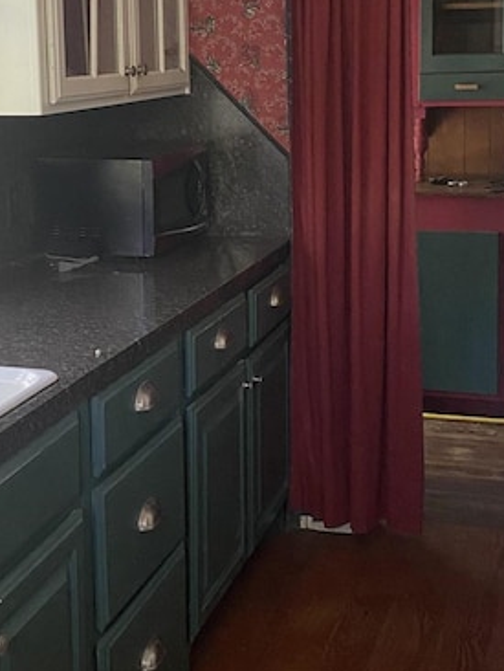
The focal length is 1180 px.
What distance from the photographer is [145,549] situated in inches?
93.9

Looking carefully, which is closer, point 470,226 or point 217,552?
point 217,552

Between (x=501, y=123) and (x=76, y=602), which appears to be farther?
(x=501, y=123)

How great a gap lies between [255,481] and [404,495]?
55 cm

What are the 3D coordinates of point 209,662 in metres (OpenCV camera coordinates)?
(-0.10, 0.75, 2.85)

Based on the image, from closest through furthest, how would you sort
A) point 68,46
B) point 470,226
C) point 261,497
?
point 68,46 → point 261,497 → point 470,226

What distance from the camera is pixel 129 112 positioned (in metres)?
3.57

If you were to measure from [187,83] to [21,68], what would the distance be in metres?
0.96

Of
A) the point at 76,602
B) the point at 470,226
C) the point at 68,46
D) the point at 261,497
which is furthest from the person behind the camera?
the point at 470,226

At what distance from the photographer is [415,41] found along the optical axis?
3.22m

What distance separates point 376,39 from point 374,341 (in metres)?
0.84

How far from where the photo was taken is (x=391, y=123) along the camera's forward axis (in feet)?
10.6

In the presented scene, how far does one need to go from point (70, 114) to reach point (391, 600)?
162 cm

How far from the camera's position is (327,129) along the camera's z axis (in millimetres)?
3265

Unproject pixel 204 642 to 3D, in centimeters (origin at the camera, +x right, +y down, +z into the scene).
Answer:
(-12, 73, 294)

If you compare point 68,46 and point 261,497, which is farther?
point 261,497

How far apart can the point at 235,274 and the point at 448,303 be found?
1.98 meters

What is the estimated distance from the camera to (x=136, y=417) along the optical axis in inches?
89.7

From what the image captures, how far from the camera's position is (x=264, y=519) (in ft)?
10.7

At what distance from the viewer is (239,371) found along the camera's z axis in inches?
115

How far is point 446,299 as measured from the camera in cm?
470

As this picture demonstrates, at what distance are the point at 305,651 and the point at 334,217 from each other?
115 centimetres

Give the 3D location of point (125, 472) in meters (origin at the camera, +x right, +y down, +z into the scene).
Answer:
(-0.24, 0.25, 2.25)
